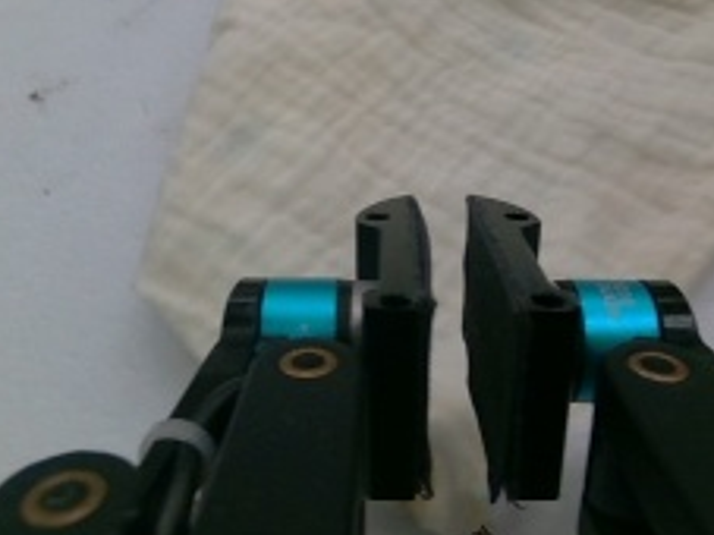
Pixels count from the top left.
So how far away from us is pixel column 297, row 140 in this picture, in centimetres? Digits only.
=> 18.6
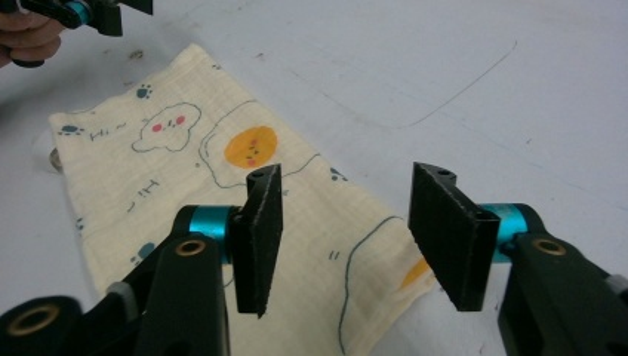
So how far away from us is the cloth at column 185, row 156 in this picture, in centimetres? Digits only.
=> 23.2
